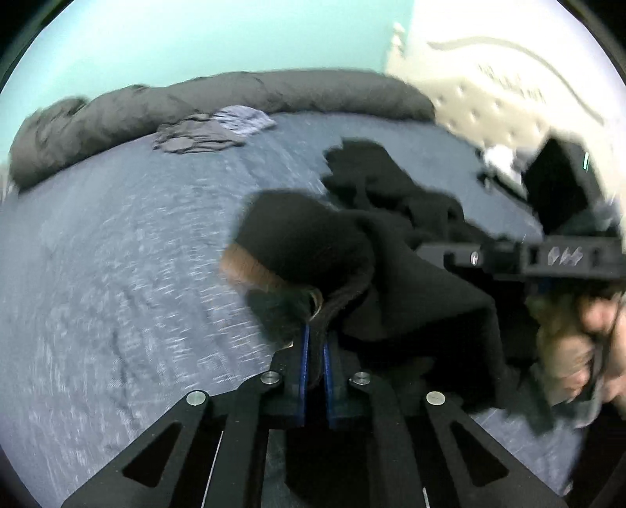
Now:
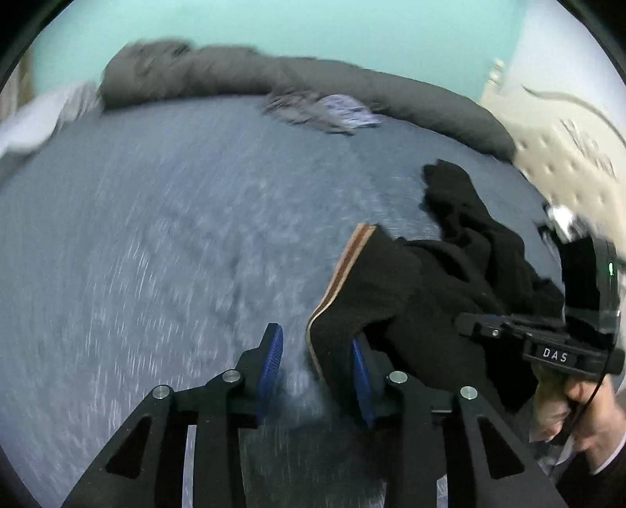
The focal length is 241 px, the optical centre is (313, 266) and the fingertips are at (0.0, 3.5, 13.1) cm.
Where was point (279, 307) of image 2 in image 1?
[164, 375]
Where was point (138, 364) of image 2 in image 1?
[70, 457]
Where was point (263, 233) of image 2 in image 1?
[137, 293]
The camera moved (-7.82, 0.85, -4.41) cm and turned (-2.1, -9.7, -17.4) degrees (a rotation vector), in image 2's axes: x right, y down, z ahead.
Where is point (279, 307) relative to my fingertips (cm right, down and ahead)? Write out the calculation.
Match in image 1: (164, 375)
Lens distortion: too large to triangulate
Depth ≈ 20.9 cm
Right of the camera ≈ -3.0 cm
Down from the camera ≈ 3.7 cm
From the fingertips = (right, down, depth) − fingertips = (-3.0, 3.7, 20.9) − (0.0, 3.5, 13.1) = (-3.0, 0.2, 7.8) cm
If I closed now, would that point be between the fingertips? no
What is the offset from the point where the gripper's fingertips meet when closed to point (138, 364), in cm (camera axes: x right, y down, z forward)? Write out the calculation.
Match in image 1: (70, 457)
Lens distortion: too large to triangulate
Depth ≈ 14.2 cm
Right of the camera ≈ -13.9 cm
Down from the camera ≈ 7.8 cm
From the fingertips = (right, down, depth) − fingertips = (-13.9, 7.8, 14.2) − (0.0, 3.5, 13.1) = (-13.9, 4.3, 1.1) cm
If I closed now, would that point be between the fingertips? no
